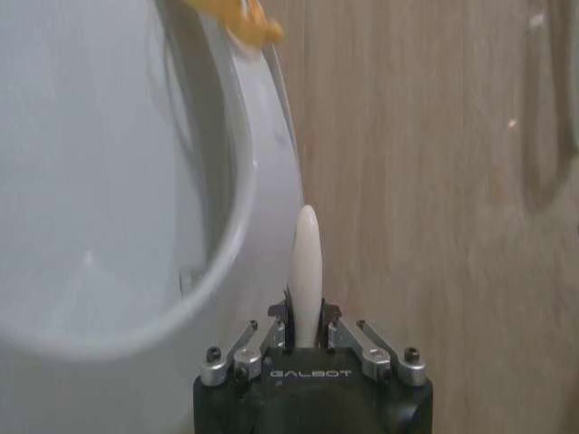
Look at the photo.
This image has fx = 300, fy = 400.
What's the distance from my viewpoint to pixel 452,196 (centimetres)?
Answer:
47.1 cm
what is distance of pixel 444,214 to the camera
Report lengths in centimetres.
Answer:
47.5 cm
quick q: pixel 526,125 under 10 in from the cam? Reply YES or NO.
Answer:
NO
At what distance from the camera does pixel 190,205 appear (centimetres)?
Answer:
26.1 cm
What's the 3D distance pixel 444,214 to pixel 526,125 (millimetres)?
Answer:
147 mm
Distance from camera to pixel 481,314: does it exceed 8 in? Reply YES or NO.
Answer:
YES
